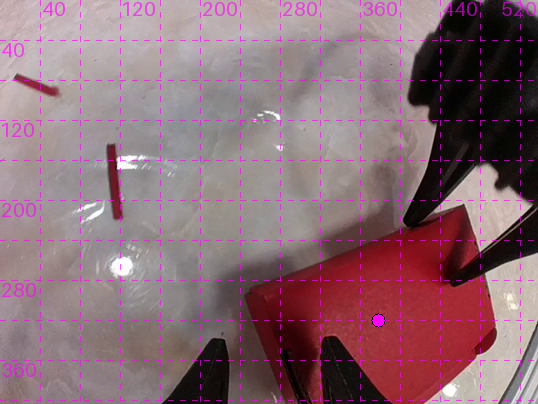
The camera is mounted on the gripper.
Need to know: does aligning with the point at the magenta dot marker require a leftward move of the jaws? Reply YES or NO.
NO.
